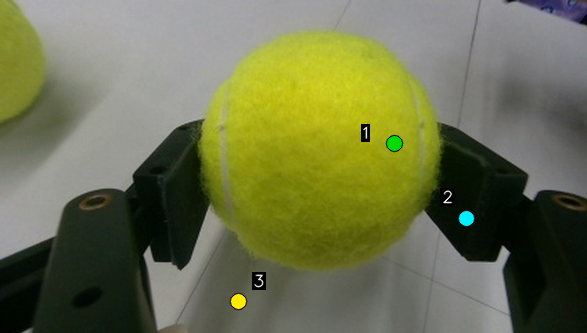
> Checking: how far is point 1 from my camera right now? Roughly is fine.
Its depth is about 7 centimeters.
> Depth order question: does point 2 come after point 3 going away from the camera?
nope
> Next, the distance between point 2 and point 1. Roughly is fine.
Approximately 3 centimeters.
